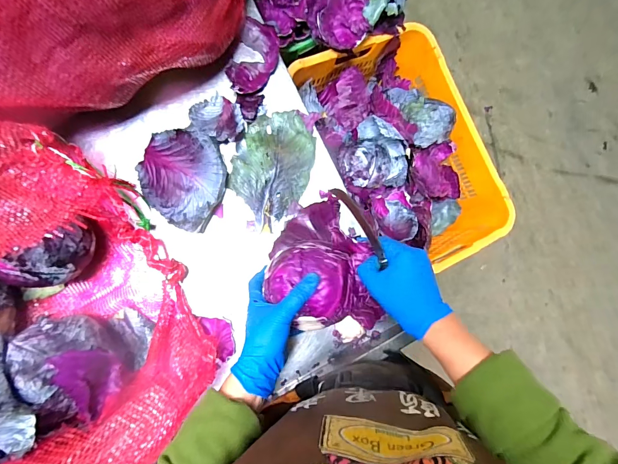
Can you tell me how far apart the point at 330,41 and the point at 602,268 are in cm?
174.0

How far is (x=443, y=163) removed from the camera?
3.143 feet

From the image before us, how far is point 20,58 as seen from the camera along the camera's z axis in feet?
1.212

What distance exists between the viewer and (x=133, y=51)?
416 mm

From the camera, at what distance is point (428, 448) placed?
25.9 cm

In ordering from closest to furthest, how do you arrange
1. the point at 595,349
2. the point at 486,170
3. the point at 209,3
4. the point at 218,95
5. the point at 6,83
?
the point at 6,83, the point at 209,3, the point at 218,95, the point at 486,170, the point at 595,349

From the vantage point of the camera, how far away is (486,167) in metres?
0.862

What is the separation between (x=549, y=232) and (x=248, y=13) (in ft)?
5.451

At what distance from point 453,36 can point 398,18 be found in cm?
87.7

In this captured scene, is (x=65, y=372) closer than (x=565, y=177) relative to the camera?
Yes

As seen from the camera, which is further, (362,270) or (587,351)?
(587,351)

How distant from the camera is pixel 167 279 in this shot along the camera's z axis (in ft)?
1.603

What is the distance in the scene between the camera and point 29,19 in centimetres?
34.8

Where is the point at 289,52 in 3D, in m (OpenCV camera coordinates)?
(-0.047, -0.424, 0.776)

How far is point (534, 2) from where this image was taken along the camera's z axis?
1575mm

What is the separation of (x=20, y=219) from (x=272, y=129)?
1.180 ft

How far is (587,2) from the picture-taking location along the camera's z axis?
1615mm

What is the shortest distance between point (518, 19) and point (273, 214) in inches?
69.20

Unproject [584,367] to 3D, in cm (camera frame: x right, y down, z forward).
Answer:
(128.0, 63.0, 151.2)

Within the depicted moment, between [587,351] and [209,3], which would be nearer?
[209,3]

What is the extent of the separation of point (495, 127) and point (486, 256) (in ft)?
1.981

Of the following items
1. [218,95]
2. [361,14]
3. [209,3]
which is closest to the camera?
[209,3]

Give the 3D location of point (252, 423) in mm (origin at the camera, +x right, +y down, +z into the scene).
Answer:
(-60, 204, 345)
